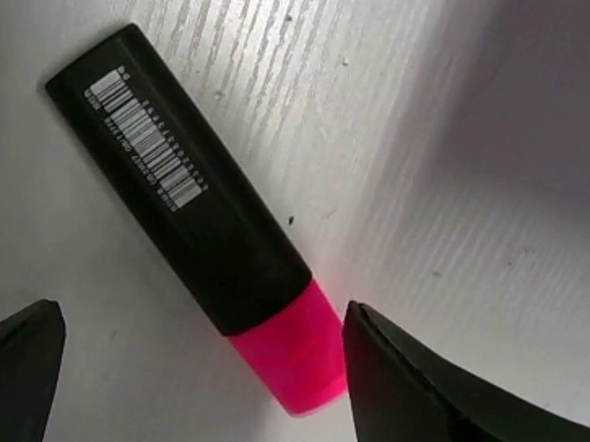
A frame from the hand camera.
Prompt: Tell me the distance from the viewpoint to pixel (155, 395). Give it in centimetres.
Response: approximately 16.9 cm

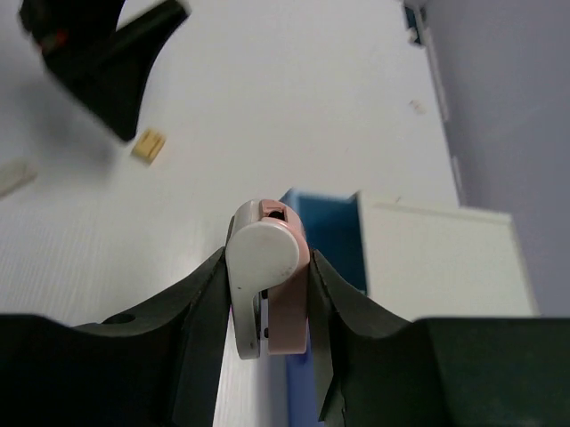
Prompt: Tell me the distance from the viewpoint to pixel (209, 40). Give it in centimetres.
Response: approximately 46.5 cm

